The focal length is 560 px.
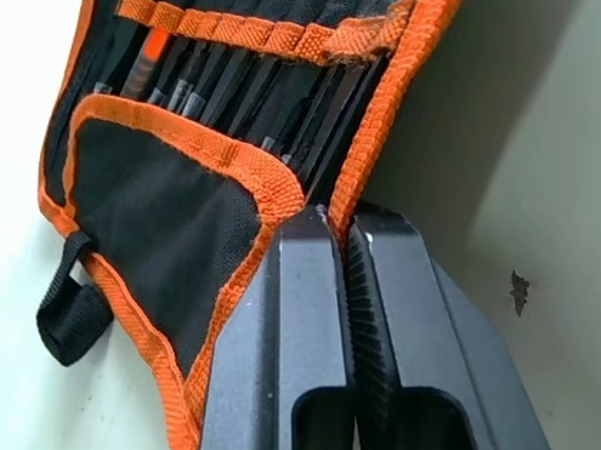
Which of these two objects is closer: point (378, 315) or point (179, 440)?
point (378, 315)

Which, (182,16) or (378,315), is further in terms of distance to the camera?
(182,16)

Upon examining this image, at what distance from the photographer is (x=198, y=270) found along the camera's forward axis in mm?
132

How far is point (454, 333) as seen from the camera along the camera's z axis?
0.066 meters

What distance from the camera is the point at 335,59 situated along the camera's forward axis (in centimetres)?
11.6

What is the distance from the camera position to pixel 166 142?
166mm

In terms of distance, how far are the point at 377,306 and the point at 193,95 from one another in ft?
0.373

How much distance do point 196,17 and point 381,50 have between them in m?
0.092

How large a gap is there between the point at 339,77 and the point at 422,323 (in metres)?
0.065

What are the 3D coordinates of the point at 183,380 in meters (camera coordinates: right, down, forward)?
(-0.026, 0.034, 0.126)

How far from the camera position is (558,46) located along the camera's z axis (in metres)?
0.099

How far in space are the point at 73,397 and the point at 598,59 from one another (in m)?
0.181

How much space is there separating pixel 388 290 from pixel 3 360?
0.222 meters

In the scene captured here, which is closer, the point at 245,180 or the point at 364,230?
the point at 364,230

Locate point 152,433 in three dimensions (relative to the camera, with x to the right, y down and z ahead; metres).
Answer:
(-0.040, 0.057, 0.155)

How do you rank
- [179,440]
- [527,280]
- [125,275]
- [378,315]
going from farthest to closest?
[125,275] > [179,440] > [527,280] > [378,315]

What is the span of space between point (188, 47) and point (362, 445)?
14.3cm

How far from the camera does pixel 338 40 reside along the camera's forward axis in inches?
4.55

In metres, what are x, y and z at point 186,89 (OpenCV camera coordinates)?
(-0.035, -0.042, 0.169)

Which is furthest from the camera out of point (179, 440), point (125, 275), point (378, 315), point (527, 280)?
point (125, 275)

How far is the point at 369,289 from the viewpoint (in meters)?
0.071

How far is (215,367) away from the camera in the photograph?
2.54 inches

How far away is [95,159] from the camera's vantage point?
201 millimetres
